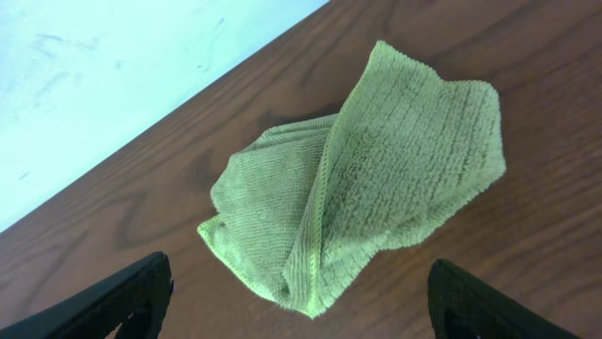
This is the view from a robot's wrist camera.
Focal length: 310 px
I'm wondering how far the surface at <216, 224> is from the surface at <564, 46>. Roughly is fine.
They're about 24 cm apart.
depth of the surface at <271, 60>
Roughly is fine.
26 cm from the camera.
In the actual world, the surface at <56, 33> is how far from the surface at <174, 135>? Roughly is fine.
It's about 11 cm.
Is the surface at <216, 224> nearer the camera than the surface at <174, 135> is?
Yes
Tell me the distance from the camera to the surface at <95, 300>. Roughly is fine.
The depth is 6 cm.
For the log: distance between the surface at <271, 60> and the surface at <95, 300>? Roughly is fine.
Roughly 23 cm.
